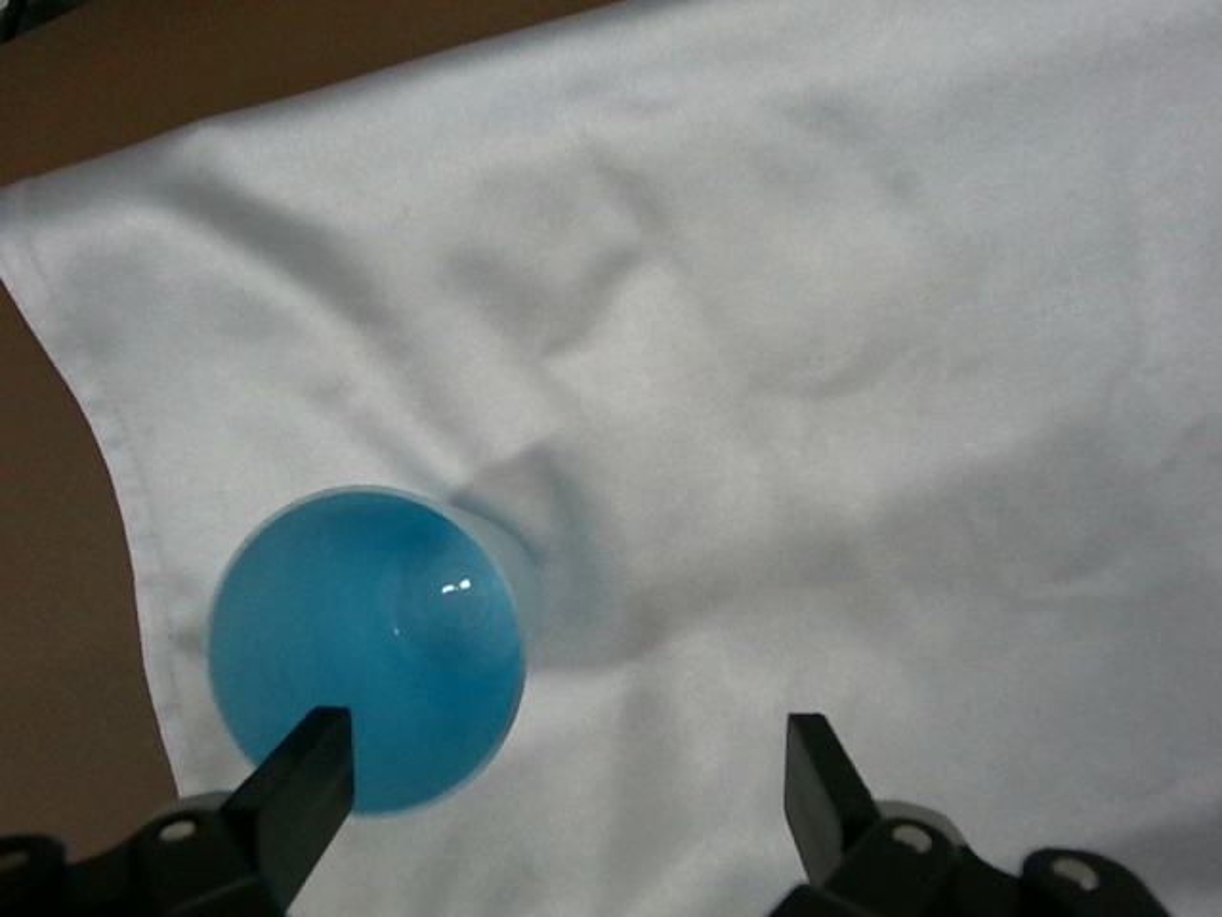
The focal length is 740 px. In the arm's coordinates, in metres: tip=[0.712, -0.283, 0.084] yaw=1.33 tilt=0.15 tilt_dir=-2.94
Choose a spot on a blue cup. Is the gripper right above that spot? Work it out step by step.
Blue cup: pixel (379, 602)
Spot straight below the gripper: (602, 665)
Error right in the picture ≈ -0.074 m
Error up in the picture ≈ 0.022 m
Picture right, in the arm's axes = (cos(yaw), sin(yaw)) = (cos(1.33), sin(1.33)) = (0.238, 0.971)
Picture up, in the arm's axes = (-sin(yaw), cos(yaw)) = (-0.971, 0.238)
Move = error right × picture right + error up × picture up = -0.074 × (0.238, 0.971) + 0.022 × (-0.971, 0.238) = (-0.039, -0.067) m
Goal = tip + move = (0.712, -0.283) + (-0.039, -0.067) = (0.673, -0.350) m
Distance to move = √((-0.039)² + (-0.067)²) = 0.078 m
Lined up (within 0.02 m)? 0.078 ≥ 0.02, so no
